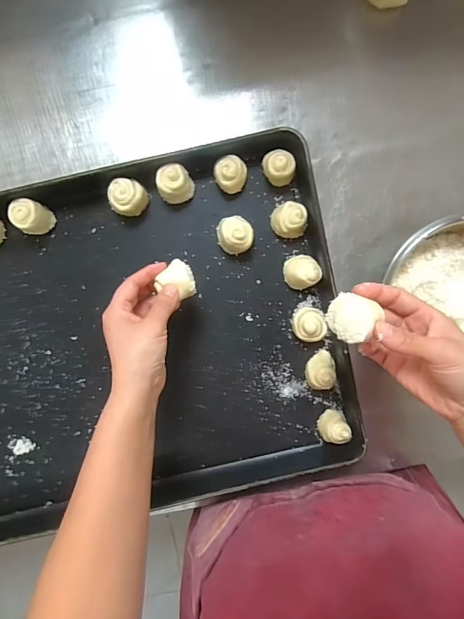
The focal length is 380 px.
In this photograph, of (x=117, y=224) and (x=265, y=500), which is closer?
(x=265, y=500)

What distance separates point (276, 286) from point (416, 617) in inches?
12.99

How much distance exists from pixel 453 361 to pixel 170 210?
0.339m

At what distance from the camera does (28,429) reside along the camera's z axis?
1.603ft

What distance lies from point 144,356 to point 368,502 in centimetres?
26.1

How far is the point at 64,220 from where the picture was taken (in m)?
0.465

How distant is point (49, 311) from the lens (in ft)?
1.550

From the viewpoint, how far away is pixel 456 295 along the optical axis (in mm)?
441

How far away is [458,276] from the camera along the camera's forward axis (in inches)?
17.37

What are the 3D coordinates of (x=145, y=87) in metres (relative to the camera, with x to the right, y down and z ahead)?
(-0.104, -0.268, 0.458)

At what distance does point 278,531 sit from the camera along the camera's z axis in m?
0.349

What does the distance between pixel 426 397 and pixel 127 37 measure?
506 mm

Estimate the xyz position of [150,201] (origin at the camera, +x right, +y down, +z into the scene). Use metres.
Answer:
(-0.099, -0.131, 0.461)

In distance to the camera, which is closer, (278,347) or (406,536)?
(406,536)

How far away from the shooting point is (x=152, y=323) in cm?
34.9

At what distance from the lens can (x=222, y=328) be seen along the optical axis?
0.481 metres

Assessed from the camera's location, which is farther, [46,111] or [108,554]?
[46,111]

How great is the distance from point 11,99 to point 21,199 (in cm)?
13.2

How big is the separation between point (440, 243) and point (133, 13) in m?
0.449

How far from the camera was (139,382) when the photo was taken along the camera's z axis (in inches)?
13.18

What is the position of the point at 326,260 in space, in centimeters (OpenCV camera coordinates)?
(10.8, -5.6, 43.3)

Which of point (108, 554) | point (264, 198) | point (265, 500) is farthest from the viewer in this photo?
point (264, 198)

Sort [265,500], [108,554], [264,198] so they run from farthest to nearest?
[264,198] > [265,500] > [108,554]
